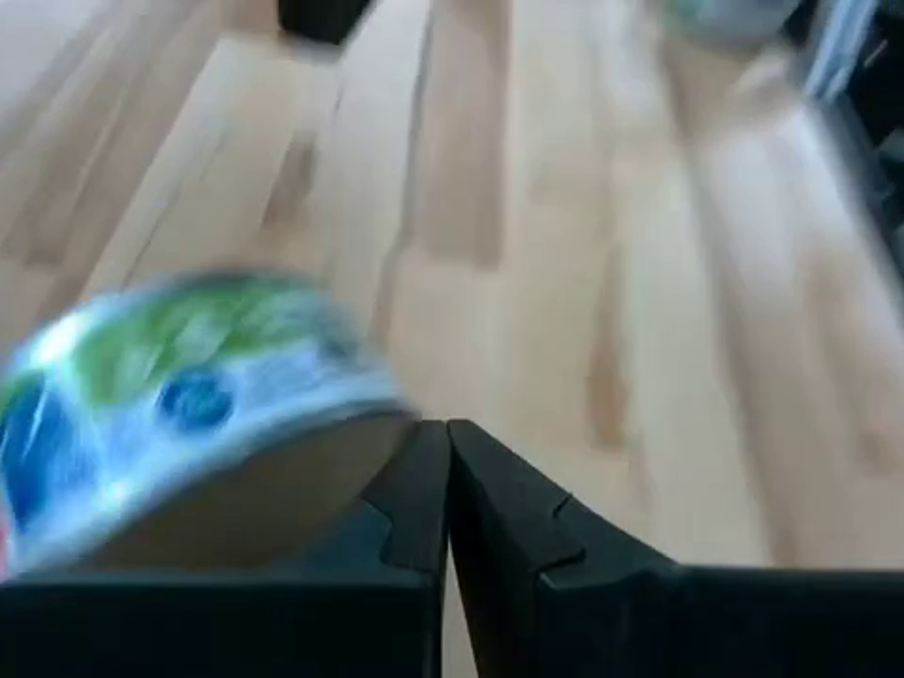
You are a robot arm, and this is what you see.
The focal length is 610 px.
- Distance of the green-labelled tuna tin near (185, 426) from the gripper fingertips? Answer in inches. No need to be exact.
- 2 in
